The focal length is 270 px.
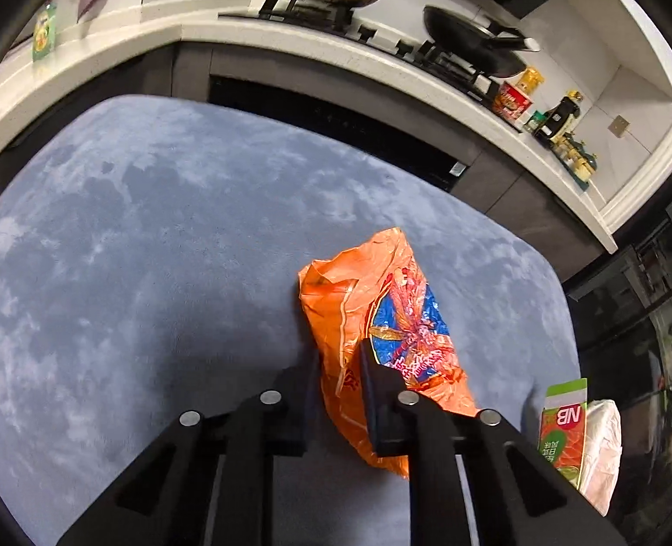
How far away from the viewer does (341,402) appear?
10.8 centimetres

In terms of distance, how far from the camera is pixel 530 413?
0.162 meters

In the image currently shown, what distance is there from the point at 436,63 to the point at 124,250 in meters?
0.790

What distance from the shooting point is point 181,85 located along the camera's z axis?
412 millimetres

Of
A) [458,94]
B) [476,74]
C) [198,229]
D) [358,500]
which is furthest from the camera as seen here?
[476,74]

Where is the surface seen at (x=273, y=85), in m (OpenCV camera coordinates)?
(-0.122, -0.365, 0.421)

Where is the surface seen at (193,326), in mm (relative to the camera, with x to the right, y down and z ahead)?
(-73, 27, 122)

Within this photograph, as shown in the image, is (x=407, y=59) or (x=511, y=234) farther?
(x=407, y=59)

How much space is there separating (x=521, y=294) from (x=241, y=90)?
0.589 meters

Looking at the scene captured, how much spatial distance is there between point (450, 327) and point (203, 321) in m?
0.160

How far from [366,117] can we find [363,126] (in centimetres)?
2.3

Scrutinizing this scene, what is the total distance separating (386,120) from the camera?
0.459 m

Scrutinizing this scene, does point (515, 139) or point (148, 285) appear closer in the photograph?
point (148, 285)

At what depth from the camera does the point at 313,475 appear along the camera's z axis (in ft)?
0.339

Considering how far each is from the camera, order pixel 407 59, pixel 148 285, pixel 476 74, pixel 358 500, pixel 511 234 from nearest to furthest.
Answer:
pixel 358 500 → pixel 148 285 → pixel 511 234 → pixel 407 59 → pixel 476 74

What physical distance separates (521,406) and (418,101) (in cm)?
49.7

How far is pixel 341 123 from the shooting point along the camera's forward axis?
0.481 meters

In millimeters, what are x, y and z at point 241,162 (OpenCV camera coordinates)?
(-76, -88, 193)

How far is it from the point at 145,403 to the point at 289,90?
1.758 feet

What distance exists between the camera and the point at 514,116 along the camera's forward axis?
0.653m

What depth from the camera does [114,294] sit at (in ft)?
0.366

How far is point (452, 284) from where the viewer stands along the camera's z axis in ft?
0.664

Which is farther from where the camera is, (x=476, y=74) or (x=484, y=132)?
(x=476, y=74)
